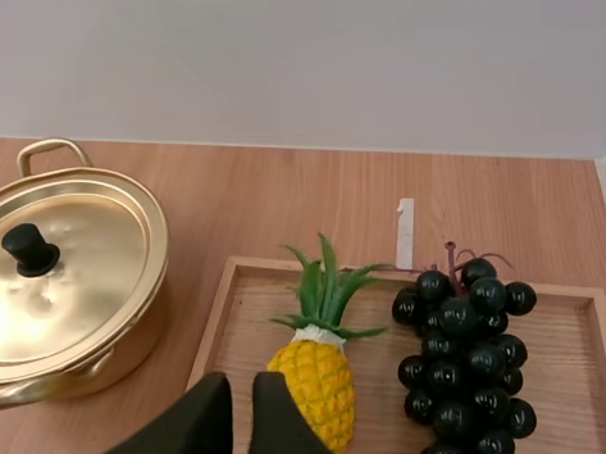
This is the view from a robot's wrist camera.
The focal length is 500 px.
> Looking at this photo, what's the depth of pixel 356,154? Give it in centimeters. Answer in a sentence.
Pixel 356,154 appears at a camera distance of 46.2 cm.
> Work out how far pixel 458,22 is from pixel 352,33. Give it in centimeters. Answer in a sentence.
Taking depth into account, pixel 458,22 and pixel 352,33 are 7.5 cm apart.
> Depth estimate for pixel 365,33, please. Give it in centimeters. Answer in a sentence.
Looking through the camera, pixel 365,33 is about 37.5 cm away.
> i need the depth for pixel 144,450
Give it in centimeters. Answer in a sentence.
In camera coordinates, pixel 144,450 has a depth of 7.3 cm.
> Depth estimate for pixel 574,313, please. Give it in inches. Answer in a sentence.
The depth of pixel 574,313 is 13.0 in.
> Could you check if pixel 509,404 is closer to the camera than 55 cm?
Yes.
